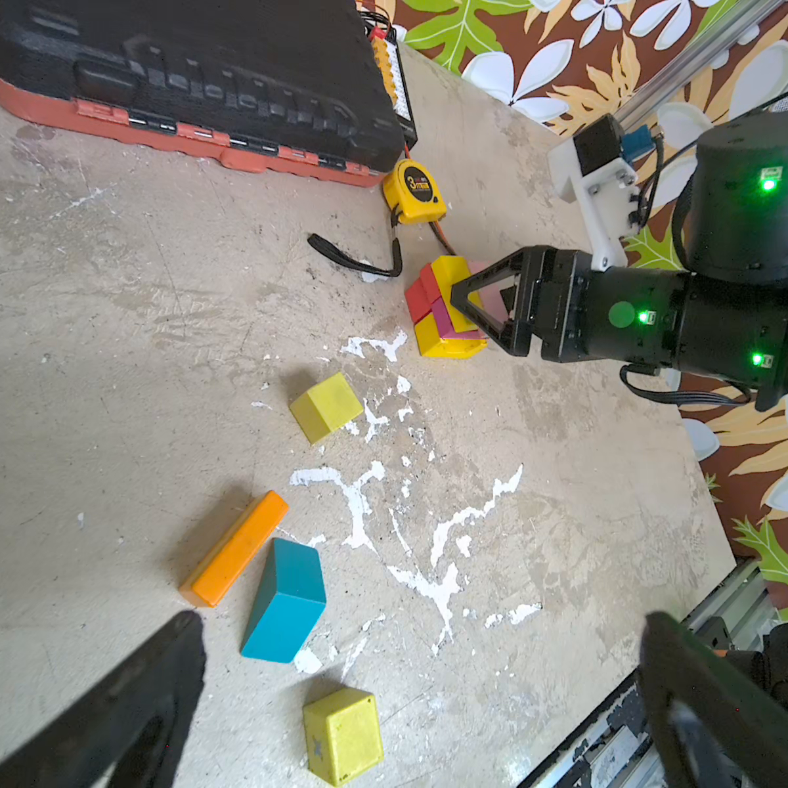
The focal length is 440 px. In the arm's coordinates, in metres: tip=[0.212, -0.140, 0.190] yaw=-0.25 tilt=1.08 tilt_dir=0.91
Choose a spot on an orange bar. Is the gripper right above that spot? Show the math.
Orange bar: pixel (235, 549)
Going straight down, the gripper lands at: (202, 640)
Offset right in the image ≈ 0.002 m
Offset up in the image ≈ 0.038 m
Image right, in the arm's axes = (cos(yaw), sin(yaw)) = (cos(-0.25), sin(-0.25)) = (0.969, -0.247)
Image up, in the arm's axes = (-sin(yaw), cos(yaw)) = (0.247, 0.969)
Move = offset right × image right + offset up × image up = 0.002 × (0.969, -0.247) + 0.038 × (0.247, 0.969) = (0.011, 0.036) m
Target = tip + move = (0.212, -0.140) + (0.011, 0.036) = (0.223, -0.104) m
Length of the move = √(0.011² + 0.036²) = 0.038 m
Lined up (within 0.02 m)? 0.038 ≥ 0.02, so no
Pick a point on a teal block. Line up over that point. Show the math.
Teal block: pixel (285, 599)
Going straight down, the gripper lands at: (202, 640)
Offset right in the image ≈ 0.032 m
Offset up in the image ≈ 0.017 m
Image right, in the arm's axes = (cos(yaw), sin(yaw)) = (cos(-0.25), sin(-0.25)) = (0.969, -0.247)
Image up, in the arm's axes = (-sin(yaw), cos(yaw)) = (0.247, 0.969)
Move = offset right × image right + offset up × image up = 0.032 × (0.969, -0.247) + 0.017 × (0.247, 0.969) = (0.035, 0.009) m
Target = tip + move = (0.212, -0.140) + (0.035, 0.009) = (0.247, -0.131) m
Length of the move = √(0.035² + 0.009²) = 0.036 m
Lined up before the move (within 0.02 m)? 0.036 ≥ 0.02, so no
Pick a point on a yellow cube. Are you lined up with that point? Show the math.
Yellow cube: pixel (327, 408)
Going straight down, the gripper lands at: (202, 640)
Offset right in the image ≈ 0.042 m
Offset up in the image ≈ 0.121 m
Image right, in the arm's axes = (cos(yaw), sin(yaw)) = (cos(-0.25), sin(-0.25)) = (0.969, -0.247)
Image up, in the arm's axes = (-sin(yaw), cos(yaw)) = (0.247, 0.969)
Move = offset right × image right + offset up × image up = 0.042 × (0.969, -0.247) + 0.121 × (0.247, 0.969) = (0.071, 0.107) m
Target = tip + move = (0.212, -0.140) + (0.071, 0.107) = (0.283, -0.033) m
Length of the move = √(0.071² + 0.107²) = 0.128 m
Lined up (within 0.02 m)? 0.128 ≥ 0.02, so no
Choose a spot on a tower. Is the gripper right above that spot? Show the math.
Tower: pixel (435, 314)
Going straight down, the gripper lands at: (202, 640)
Offset right in the image ≈ 0.129 m
Offset up in the image ≈ 0.224 m
Image right, in the arm's axes = (cos(yaw), sin(yaw)) = (cos(-0.25), sin(-0.25)) = (0.969, -0.247)
Image up, in the arm's axes = (-sin(yaw), cos(yaw)) = (0.247, 0.969)
Move = offset right × image right + offset up × image up = 0.129 × (0.969, -0.247) + 0.224 × (0.247, 0.969) = (0.180, 0.185) m
Target = tip + move = (0.212, -0.140) + (0.180, 0.185) = (0.392, 0.045) m
Length of the move = √(0.180² + 0.185²) = 0.258 m
Lined up (within 0.02 m)? 0.258 ≥ 0.02, so no
